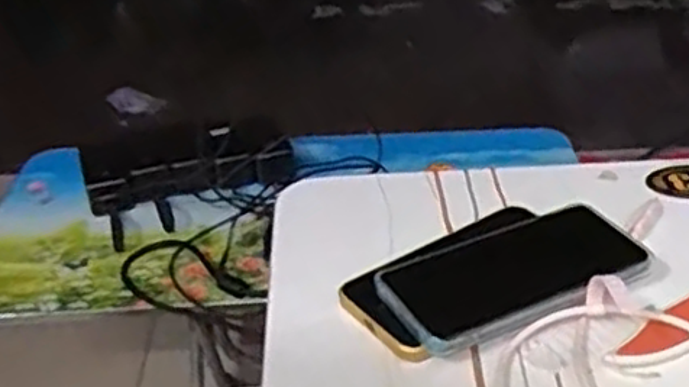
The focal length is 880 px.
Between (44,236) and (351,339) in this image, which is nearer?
(351,339)

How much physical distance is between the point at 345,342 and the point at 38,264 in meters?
0.678

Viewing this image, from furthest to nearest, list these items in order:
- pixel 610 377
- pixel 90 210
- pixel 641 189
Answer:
pixel 90 210 → pixel 641 189 → pixel 610 377

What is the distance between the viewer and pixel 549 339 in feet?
1.680

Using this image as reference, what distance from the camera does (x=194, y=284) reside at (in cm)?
102.7

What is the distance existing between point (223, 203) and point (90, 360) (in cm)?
67.3

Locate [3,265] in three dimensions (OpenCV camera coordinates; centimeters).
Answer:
(-40.6, 8.6, 109.1)

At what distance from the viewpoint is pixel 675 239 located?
59.2 centimetres

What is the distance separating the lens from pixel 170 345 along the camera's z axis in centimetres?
165.1

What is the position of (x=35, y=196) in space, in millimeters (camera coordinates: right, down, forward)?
(-415, 4, 1228)

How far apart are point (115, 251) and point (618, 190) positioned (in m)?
0.676

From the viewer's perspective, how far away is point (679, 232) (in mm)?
600

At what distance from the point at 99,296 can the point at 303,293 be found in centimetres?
55.9

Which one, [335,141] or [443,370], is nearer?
[443,370]

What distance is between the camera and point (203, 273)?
104.9 cm

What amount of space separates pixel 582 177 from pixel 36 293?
65.9cm

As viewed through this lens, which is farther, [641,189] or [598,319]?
[641,189]

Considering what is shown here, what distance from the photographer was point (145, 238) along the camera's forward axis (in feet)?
3.638

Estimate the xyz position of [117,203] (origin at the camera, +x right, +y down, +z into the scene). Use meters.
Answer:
(-0.294, 0.013, 1.178)

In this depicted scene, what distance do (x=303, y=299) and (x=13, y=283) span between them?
61.9 centimetres

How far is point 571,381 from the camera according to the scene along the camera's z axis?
19.20 inches

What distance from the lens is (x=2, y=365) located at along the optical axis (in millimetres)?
1649

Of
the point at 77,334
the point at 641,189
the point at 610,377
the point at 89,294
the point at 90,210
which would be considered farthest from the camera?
the point at 77,334
